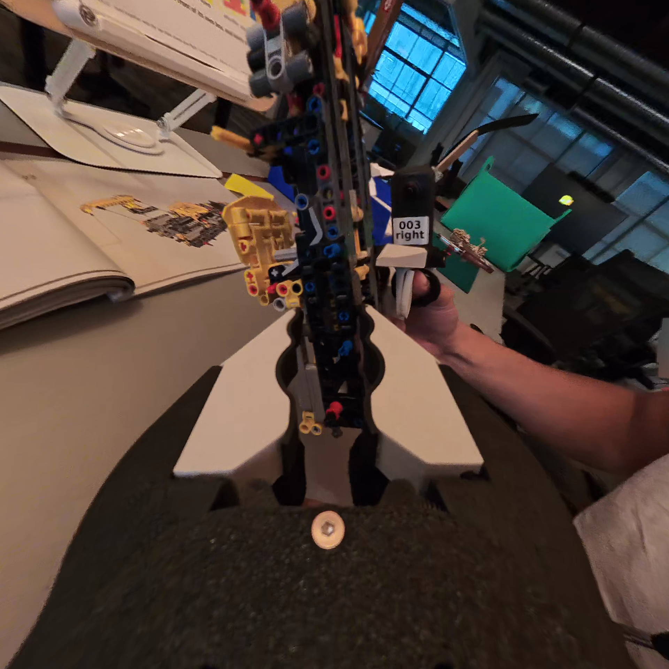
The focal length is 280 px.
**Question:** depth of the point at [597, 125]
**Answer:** 181.9 inches.

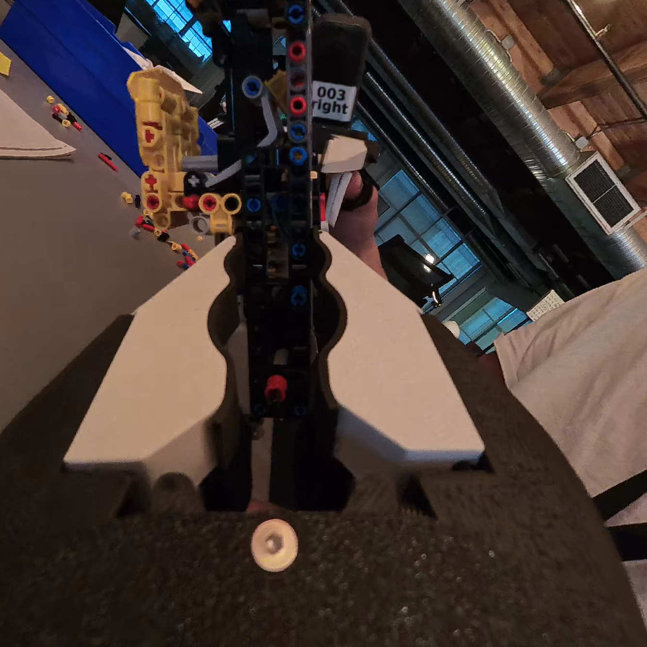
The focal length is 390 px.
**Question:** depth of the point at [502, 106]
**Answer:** 133.6 inches.

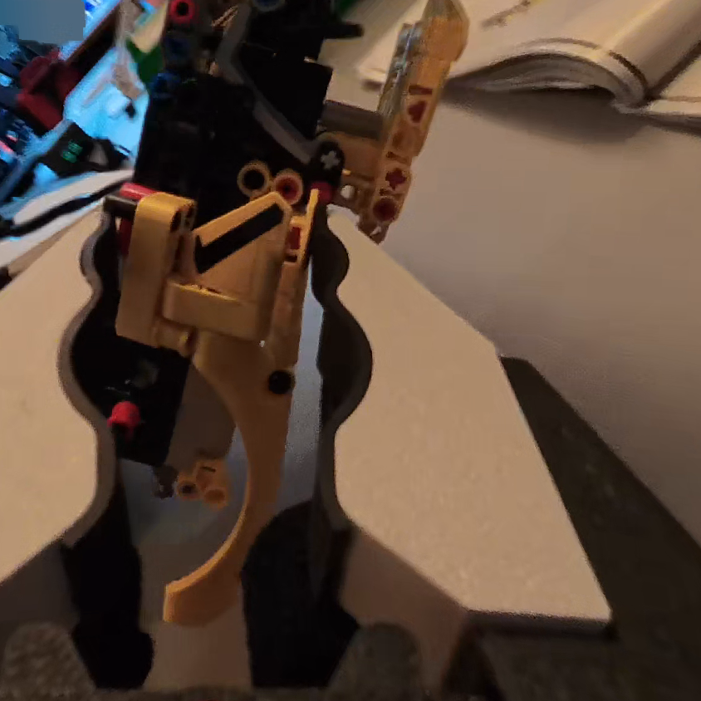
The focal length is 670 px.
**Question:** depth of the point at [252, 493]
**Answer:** 6.1 inches.

